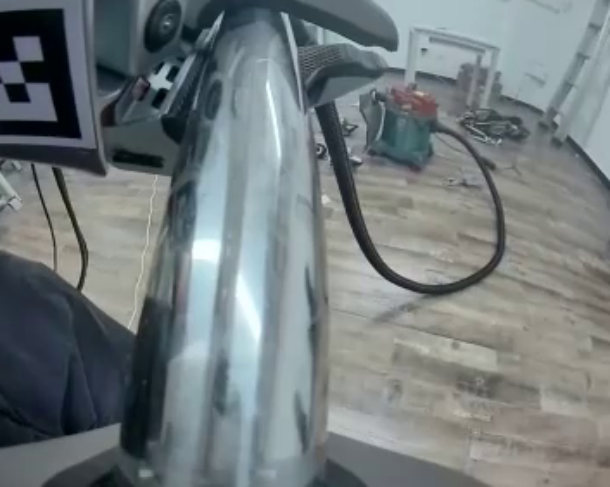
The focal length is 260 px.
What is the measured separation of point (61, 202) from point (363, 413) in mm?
2260

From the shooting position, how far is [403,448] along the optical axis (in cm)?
65.0

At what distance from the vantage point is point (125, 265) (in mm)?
1044

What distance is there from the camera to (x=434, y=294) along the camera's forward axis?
1040mm

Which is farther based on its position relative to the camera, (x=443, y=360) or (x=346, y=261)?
(x=346, y=261)

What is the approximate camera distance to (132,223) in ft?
4.114

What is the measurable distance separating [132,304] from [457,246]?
146.2cm

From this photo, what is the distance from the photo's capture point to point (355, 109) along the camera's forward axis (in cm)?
235.7

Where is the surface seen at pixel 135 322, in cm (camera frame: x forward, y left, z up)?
(84.5, 64.6, -29.8)

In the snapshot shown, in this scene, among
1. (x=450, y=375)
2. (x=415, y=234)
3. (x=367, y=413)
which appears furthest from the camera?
(x=415, y=234)

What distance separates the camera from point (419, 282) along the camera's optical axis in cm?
107.7

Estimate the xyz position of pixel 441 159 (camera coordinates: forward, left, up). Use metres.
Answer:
(1.802, -0.922, 0.562)

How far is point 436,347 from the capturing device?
0.885m

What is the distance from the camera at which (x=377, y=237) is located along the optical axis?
123.8 cm

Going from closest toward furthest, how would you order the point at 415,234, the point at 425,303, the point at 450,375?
the point at 450,375 → the point at 425,303 → the point at 415,234

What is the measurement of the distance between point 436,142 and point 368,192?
949 mm

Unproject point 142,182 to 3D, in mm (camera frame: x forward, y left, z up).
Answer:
(1544, 1048, 455)

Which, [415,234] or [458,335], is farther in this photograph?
[415,234]

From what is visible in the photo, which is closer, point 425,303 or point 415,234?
point 425,303

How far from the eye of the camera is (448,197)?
4.920ft

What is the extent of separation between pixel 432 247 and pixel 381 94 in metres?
0.955

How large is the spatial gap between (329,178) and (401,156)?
49.3 cm

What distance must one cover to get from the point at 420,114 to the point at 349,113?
0.933m
